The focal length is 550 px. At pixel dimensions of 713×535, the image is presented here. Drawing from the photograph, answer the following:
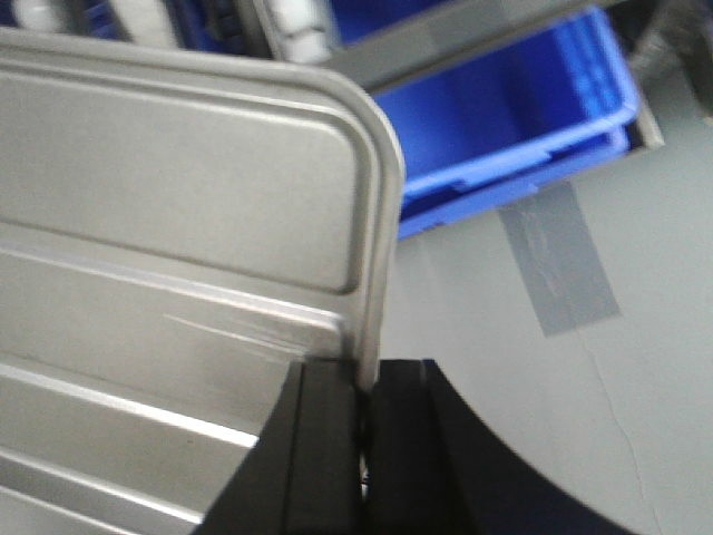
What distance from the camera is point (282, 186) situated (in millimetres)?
122

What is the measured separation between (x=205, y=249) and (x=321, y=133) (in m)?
0.043

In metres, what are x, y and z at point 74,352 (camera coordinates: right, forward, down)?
(-0.081, 0.158, 0.029)

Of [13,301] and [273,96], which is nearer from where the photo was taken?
[273,96]

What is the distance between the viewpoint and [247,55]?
358 mm

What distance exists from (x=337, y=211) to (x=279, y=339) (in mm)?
36

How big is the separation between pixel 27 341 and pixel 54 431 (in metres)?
0.029

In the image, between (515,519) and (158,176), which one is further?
(158,176)

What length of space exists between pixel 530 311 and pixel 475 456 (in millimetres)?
898

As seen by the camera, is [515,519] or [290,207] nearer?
[515,519]

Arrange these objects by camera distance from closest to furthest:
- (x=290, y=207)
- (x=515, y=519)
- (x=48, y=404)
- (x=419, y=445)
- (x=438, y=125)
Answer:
(x=515, y=519) → (x=419, y=445) → (x=290, y=207) → (x=48, y=404) → (x=438, y=125)

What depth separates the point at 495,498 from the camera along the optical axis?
7.0cm

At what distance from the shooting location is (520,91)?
2.904ft

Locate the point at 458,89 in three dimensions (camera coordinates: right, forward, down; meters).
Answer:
(0.158, 0.873, -0.251)

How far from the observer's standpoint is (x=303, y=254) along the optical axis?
0.413 feet

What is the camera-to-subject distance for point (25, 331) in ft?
0.526

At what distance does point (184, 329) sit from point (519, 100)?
84.9 cm

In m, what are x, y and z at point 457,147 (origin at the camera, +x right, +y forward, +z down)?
(0.162, 0.903, -0.166)

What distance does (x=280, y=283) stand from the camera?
130 millimetres

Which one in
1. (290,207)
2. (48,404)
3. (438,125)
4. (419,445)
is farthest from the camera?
(438,125)

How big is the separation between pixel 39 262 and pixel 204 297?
50mm

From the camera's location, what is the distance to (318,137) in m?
0.114

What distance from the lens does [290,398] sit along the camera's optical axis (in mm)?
100
